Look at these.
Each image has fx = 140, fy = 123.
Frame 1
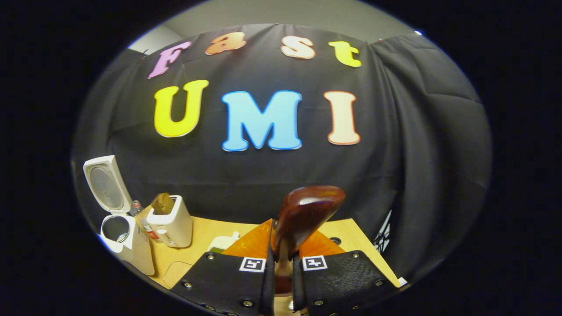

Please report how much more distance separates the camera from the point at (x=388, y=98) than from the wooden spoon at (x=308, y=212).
0.504 m
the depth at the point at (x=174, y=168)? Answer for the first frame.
0.552 m
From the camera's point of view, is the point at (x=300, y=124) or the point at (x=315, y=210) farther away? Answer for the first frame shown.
the point at (x=300, y=124)
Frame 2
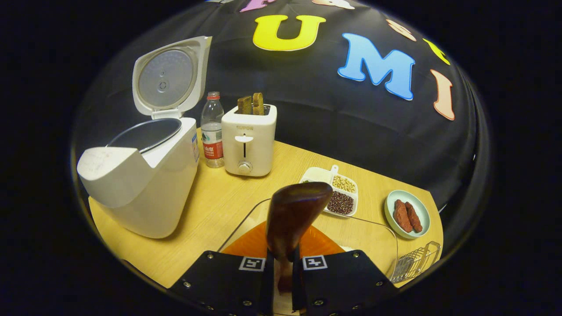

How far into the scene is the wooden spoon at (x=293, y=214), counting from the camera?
0.062 m
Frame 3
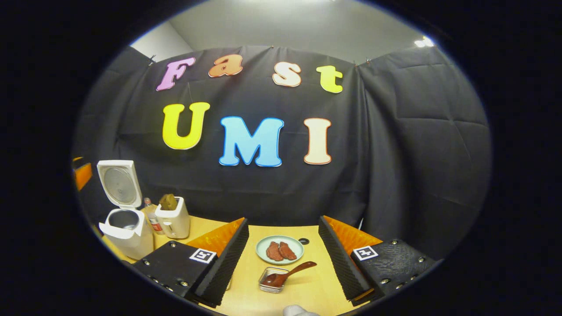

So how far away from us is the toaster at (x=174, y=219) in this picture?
0.392 m
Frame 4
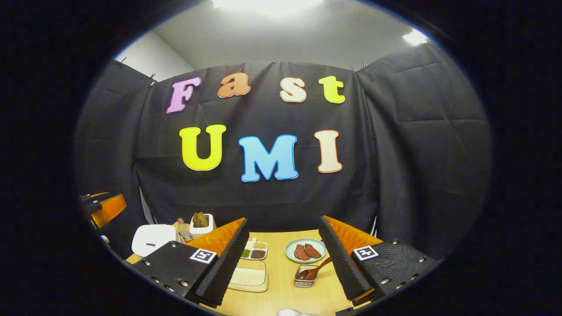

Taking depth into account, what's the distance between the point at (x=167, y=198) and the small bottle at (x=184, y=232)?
0.467 m
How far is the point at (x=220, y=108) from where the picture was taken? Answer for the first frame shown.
0.540 m
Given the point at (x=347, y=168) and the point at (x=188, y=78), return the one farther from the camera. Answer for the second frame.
the point at (x=347, y=168)
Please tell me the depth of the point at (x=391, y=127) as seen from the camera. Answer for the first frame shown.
0.582 m
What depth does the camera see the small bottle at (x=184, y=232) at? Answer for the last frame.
0.461 m
